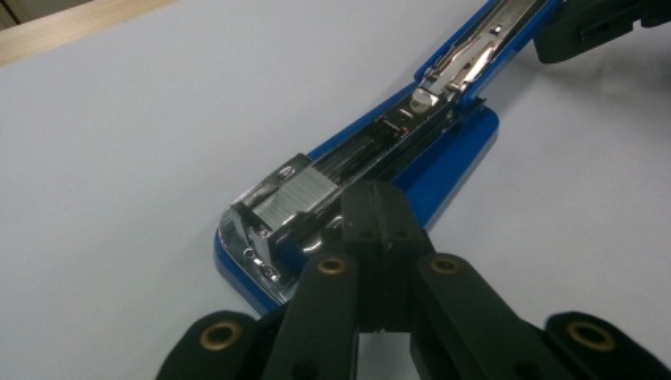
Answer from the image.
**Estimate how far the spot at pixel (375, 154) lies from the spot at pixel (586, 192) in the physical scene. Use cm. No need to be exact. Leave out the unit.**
10

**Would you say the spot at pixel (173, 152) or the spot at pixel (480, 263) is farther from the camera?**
spot at pixel (173, 152)

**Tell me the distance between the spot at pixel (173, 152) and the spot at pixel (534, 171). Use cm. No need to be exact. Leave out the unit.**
16

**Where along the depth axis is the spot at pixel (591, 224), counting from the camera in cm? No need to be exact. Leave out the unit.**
14

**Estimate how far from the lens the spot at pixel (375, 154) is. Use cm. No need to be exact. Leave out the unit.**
12

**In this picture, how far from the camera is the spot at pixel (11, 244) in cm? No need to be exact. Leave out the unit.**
13

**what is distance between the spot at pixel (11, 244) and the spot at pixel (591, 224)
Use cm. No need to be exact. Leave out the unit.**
22

